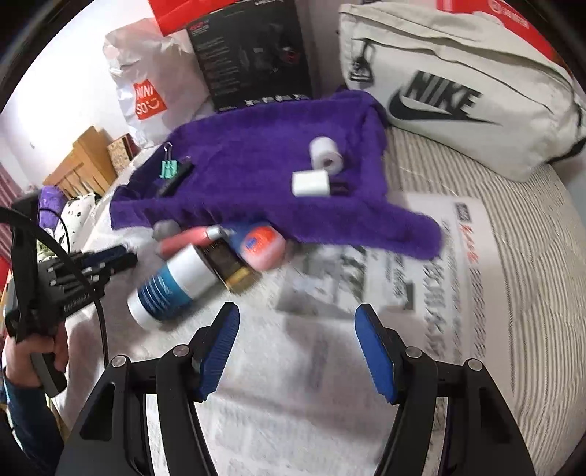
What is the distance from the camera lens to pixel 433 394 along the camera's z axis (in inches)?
1.95

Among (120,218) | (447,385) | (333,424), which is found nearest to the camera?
(447,385)

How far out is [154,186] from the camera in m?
0.278

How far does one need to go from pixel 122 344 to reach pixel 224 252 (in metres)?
0.139

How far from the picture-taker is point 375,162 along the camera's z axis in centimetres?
17.1

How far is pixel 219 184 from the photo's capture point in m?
0.243

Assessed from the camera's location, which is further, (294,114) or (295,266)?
(294,114)

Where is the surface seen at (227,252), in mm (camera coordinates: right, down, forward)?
(-58, 3, 180)

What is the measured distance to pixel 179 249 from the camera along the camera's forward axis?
187 mm

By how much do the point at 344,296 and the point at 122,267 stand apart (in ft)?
0.729

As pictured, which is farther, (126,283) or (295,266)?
(126,283)

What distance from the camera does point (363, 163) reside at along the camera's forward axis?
19.1cm

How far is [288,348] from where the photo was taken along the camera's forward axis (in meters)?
0.137

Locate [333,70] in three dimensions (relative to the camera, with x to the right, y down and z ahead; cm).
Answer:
(7.3, -36.6, 35.1)

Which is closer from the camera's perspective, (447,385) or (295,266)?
(447,385)

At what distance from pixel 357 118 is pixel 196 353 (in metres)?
0.287

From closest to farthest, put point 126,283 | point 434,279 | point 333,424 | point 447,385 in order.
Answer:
point 447,385, point 333,424, point 434,279, point 126,283

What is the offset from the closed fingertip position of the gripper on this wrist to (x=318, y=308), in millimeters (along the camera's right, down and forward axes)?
(13, 4, 20)

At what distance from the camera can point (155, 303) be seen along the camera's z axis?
14.2cm

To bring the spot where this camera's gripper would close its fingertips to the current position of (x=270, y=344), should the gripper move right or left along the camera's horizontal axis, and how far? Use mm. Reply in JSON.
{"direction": "left", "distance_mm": 19}

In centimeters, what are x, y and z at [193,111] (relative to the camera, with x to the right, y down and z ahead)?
(-21.8, -28.7, 37.1)

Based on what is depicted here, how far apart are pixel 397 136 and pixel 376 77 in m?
0.087

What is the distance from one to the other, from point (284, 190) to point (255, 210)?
5.6 centimetres

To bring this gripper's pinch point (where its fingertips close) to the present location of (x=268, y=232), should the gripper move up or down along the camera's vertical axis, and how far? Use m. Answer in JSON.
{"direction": "up", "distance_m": 0.049}

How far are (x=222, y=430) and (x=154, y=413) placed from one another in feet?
0.209

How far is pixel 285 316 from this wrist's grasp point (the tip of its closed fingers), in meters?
0.025

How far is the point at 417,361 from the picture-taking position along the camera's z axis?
66 millimetres
